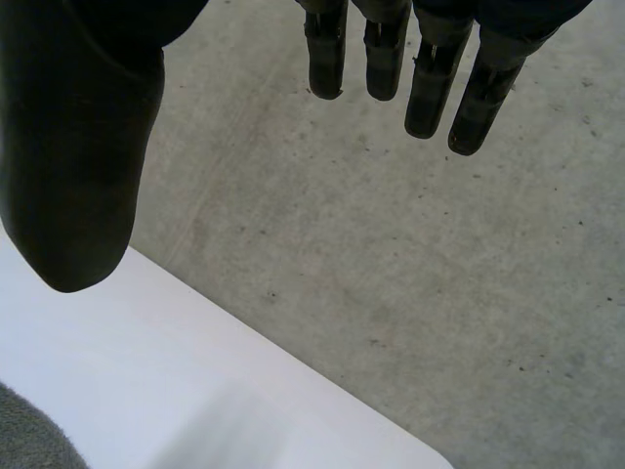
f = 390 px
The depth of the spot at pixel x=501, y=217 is 64.1 centimeters.
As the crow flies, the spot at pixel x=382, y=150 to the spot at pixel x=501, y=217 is 22.8 centimeters.
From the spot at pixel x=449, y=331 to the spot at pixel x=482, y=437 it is 20.1 centimeters.
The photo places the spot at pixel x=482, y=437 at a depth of 67.8 centimeters.
